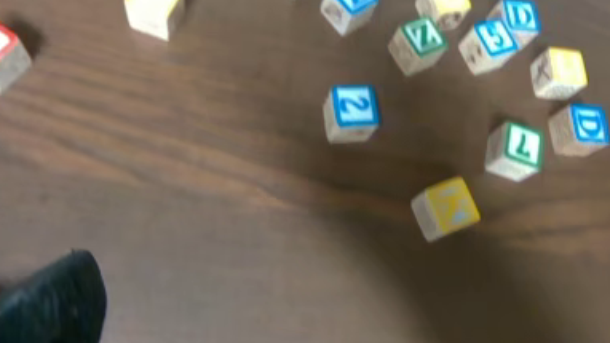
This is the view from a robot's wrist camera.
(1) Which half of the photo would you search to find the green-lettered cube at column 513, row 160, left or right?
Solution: right
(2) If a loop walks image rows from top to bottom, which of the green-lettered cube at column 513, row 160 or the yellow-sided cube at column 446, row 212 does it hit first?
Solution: the green-lettered cube
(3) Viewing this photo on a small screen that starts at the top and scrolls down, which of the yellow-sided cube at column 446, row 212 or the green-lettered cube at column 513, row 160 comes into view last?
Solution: the yellow-sided cube
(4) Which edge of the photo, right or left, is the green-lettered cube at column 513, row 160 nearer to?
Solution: right
